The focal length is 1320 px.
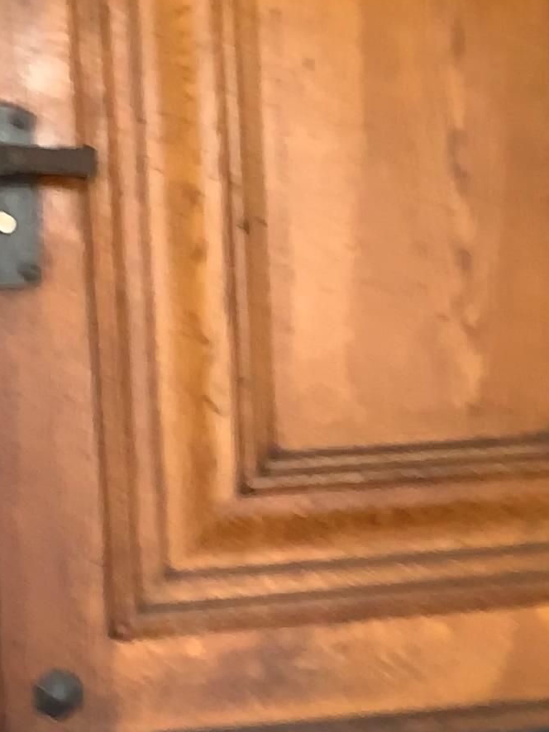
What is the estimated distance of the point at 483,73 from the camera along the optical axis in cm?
176

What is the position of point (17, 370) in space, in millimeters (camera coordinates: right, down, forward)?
(-324, 5, 1656)

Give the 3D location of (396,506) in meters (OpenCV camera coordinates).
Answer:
(0.16, 0.19, 1.75)

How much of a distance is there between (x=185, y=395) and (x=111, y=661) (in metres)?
0.36

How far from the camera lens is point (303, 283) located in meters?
1.72

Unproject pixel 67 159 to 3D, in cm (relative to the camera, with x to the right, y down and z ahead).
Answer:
(-26, -26, 166)

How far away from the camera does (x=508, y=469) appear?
1.78m

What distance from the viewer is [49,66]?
65.3 inches

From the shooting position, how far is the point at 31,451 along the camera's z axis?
1657 millimetres

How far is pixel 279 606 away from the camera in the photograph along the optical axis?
173 centimetres

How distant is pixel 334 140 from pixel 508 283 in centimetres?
30

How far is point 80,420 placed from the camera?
1675 millimetres

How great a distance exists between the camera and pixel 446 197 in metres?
1.76

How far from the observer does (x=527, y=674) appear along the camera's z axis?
1.80m
